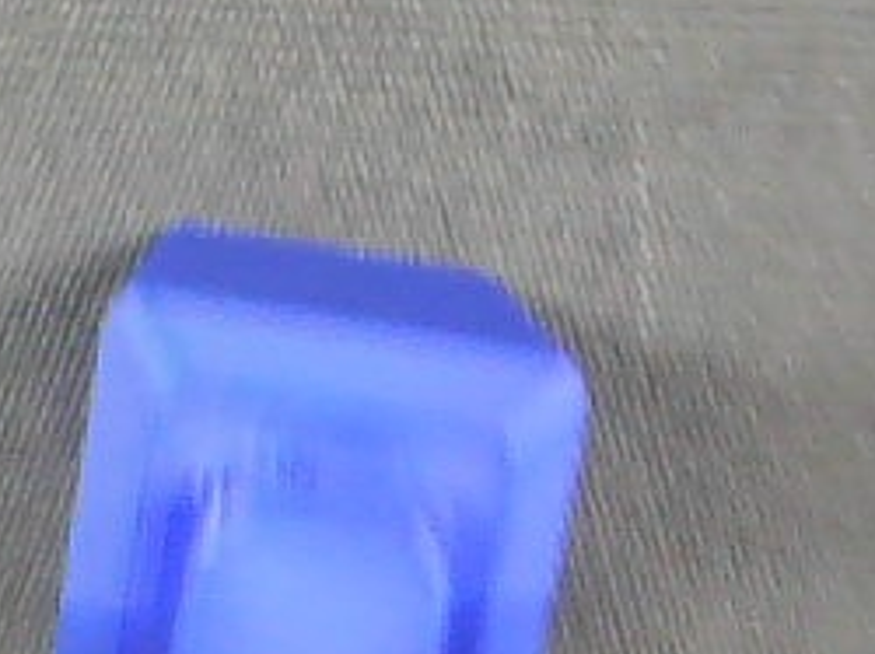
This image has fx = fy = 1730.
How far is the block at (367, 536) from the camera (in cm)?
15.7
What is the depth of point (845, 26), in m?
0.22
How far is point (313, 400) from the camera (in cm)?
15.5
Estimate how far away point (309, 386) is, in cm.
15.5
